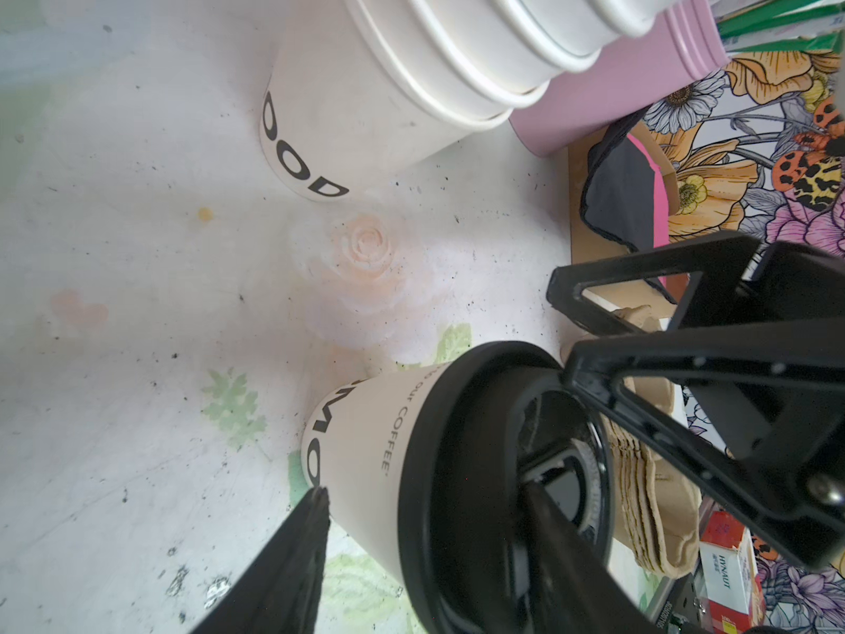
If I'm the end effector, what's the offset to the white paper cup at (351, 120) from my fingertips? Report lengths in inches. 1.2 left / 3.4 up / 3.7 forward
